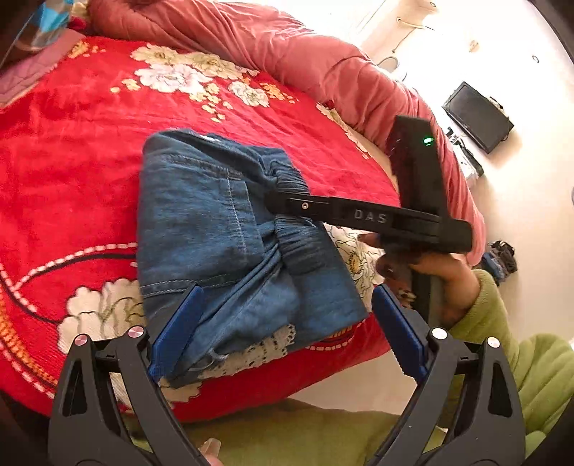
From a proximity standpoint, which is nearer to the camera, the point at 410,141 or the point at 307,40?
the point at 410,141

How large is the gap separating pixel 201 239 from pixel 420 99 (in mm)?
1039

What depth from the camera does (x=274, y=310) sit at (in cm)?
12.7

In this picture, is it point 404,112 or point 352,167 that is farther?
point 404,112

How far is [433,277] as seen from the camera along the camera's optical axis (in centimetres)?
15.3

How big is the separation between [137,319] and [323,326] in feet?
0.454

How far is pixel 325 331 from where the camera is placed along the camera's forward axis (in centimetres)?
16.4

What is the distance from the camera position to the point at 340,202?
141 millimetres

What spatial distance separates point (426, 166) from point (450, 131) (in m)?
2.515

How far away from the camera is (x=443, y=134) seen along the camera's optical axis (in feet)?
2.278

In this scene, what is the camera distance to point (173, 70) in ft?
1.071

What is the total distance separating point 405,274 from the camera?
0.165 metres

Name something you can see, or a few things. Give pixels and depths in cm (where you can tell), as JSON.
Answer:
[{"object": "green sleeve", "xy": [502, 323]}, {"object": "pink quilt", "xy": [287, 47], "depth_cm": 51.5}, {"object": "red floral blanket", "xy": [72, 161]}, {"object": "elastic waistband", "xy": [298, 244]}]

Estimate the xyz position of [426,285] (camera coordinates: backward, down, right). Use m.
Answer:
(-0.156, 0.048, 0.118)

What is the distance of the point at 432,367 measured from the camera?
48mm

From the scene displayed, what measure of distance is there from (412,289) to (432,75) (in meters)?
3.211

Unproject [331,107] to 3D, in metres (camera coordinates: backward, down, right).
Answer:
(-0.689, -0.428, 0.160)

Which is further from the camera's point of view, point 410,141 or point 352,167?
point 352,167
